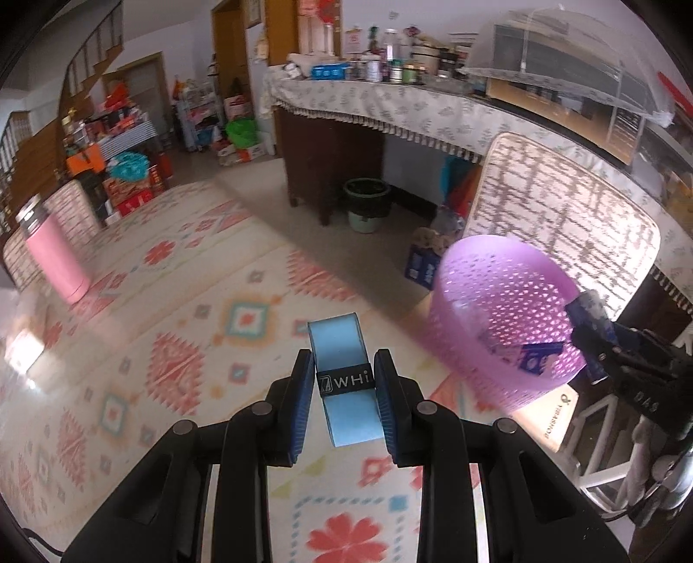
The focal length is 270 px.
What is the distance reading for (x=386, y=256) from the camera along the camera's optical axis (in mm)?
1409

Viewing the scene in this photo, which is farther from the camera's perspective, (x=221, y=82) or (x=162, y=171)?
(x=221, y=82)

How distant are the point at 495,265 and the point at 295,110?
1.308 m

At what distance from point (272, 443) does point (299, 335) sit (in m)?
0.176

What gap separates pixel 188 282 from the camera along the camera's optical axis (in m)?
0.286

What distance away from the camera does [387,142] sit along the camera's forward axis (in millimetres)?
1524

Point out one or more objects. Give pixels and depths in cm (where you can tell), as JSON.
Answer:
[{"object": "patterned cloth", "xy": [173, 347], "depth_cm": 22.6}, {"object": "pink flask", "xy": [54, 256]}, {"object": "basket", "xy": [498, 303], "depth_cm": 37.1}, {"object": "dark bin", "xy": [367, 204], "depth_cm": 136.9}, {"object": "black band", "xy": [342, 377]}]

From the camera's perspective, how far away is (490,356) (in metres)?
0.190

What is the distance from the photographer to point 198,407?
188mm

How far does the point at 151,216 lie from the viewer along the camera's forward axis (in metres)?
0.405

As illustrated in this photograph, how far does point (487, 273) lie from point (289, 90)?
1.348 meters

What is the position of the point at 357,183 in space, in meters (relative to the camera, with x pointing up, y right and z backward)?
(0.610, 0.073, -1.475)

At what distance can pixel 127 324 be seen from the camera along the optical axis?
0.243 m

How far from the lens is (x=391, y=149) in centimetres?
153.5

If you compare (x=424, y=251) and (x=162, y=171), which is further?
(x=162, y=171)

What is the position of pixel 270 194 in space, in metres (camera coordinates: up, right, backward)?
(0.730, -0.579, -1.927)

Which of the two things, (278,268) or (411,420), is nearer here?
(411,420)

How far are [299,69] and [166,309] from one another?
5.024 ft
